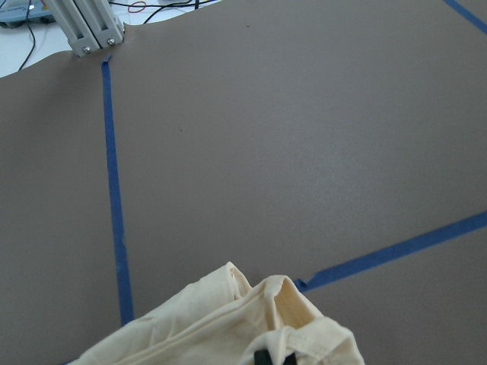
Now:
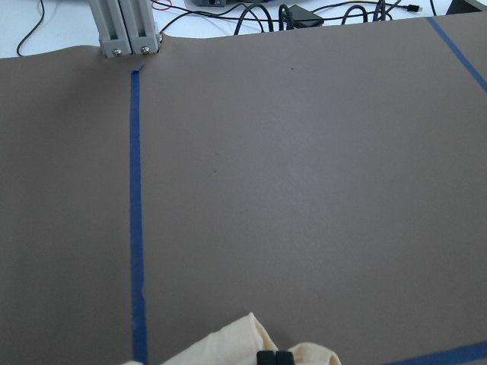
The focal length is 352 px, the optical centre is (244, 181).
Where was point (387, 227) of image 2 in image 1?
[345, 144]
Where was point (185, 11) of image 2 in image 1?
[158, 7]
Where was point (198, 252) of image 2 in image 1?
[169, 199]
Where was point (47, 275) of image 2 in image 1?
[43, 243]
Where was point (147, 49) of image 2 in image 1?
[112, 40]
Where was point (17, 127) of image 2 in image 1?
[10, 131]
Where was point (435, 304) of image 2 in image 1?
[395, 202]
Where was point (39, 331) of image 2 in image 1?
[40, 287]
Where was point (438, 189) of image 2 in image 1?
[395, 100]
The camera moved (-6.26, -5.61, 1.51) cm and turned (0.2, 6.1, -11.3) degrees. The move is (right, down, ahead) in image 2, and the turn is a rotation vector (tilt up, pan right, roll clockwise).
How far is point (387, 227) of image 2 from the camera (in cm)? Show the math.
Match in image 1: (345, 144)
Lens distortion: small
With the camera's turn undone = (345, 144) rotated by (-0.2, -6.1, 11.3) degrees = (311, 163)
Parallax in x = 311 - 387 = -76 px
Pixels from centre = 311 - 244 = 67 px
Depth = (focal length · move right - pixels from centre · move ahead) / parallax = (352 · (-6.26) - 67 · 1.51) / (-76) = (-2203.52 - 101.17) / (-76) = -2304.69 / (-76) = 30.3 cm
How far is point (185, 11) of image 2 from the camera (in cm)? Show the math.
Match in image 1: (158, 7)
Lens distortion: small
With the camera's turn undone = (158, 7) rotated by (-0.2, -6.1, 11.3) degrees = (155, -14)
Parallax in x = 155 - 185 = -30 px
Pixels from centre = 155 - 244 = -89 px
Depth = (focal length · move right - pixels from centre · move ahead) / parallax = (352 · (-6.26) - (-89) · 1.51) / (-30) = (-2203.52 - (-134.39)) / (-30) = -2069.13 / (-30) = 69.0 cm
